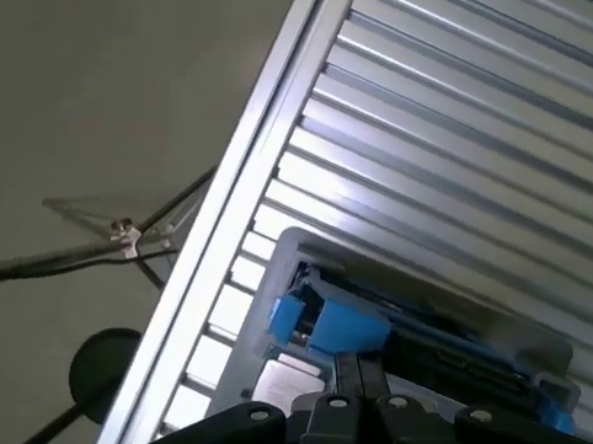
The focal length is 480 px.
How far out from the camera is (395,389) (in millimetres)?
178

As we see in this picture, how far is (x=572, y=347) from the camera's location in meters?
0.325

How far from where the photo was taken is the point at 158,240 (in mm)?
994

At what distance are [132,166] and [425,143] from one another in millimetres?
985

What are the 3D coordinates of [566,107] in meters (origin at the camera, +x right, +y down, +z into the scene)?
(0.186, -0.079, 0.321)

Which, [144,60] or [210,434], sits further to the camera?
[144,60]

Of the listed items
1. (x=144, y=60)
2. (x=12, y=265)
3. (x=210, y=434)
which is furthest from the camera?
(x=144, y=60)

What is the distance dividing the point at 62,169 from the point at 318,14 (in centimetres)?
104.0

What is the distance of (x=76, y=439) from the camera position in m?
1.231

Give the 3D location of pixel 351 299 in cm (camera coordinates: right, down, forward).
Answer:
(2.2, 3.1, 19.0)

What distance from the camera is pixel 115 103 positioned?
1.183 m

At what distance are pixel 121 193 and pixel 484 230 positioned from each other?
102.5 centimetres

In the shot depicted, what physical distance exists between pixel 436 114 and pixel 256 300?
0.584 feet

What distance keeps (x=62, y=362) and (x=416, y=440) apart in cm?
131.2

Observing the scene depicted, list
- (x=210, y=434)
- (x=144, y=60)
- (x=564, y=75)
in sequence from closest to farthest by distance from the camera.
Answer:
(x=210, y=434) → (x=564, y=75) → (x=144, y=60)

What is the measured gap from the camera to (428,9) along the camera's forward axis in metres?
0.326

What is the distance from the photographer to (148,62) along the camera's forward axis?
117.6 centimetres

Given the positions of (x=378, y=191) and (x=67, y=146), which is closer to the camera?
(x=378, y=191)

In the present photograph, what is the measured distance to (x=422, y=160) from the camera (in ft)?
1.079

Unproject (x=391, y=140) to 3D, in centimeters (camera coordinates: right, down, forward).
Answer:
(6.6, -5.6, 33.0)

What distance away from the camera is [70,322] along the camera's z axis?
1.208 metres

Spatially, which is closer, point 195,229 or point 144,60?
point 195,229

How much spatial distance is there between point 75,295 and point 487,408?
49.37 inches
